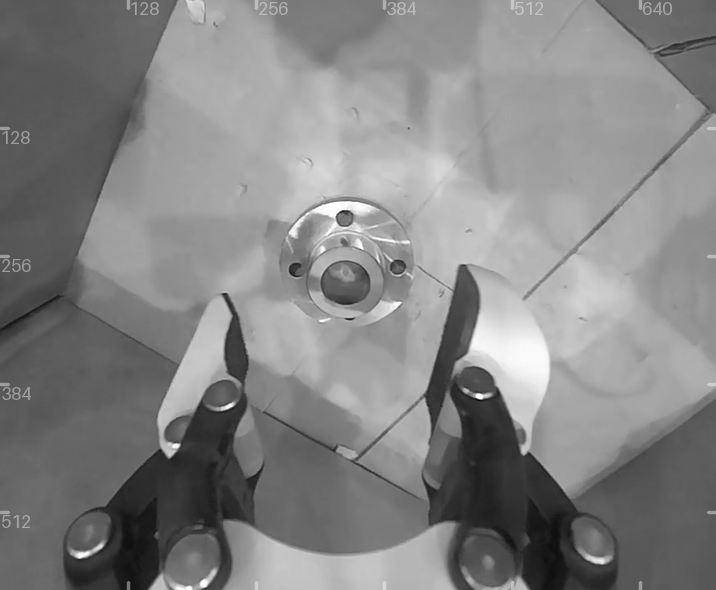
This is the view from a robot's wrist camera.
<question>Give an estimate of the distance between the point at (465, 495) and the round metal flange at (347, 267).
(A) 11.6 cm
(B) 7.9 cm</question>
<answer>(A)</answer>
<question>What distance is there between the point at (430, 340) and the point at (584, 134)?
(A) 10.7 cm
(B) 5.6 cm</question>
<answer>(A)</answer>
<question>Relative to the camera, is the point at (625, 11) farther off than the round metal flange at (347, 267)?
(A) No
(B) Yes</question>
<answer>(A)</answer>
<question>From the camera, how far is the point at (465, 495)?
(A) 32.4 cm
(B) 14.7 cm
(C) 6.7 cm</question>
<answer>(C)</answer>
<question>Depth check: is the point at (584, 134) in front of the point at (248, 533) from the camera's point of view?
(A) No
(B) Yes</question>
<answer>(A)</answer>
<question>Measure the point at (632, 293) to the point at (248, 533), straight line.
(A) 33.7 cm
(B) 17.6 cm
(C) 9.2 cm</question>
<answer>(B)</answer>
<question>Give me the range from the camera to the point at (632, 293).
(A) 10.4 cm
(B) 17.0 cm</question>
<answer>(B)</answer>
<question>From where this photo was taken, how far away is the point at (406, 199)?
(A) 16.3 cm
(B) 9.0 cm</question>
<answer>(A)</answer>
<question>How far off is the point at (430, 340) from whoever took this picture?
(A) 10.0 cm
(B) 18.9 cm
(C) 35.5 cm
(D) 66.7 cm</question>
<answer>(B)</answer>
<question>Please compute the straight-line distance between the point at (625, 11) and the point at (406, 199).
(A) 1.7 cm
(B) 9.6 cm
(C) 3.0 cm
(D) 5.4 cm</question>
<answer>(B)</answer>
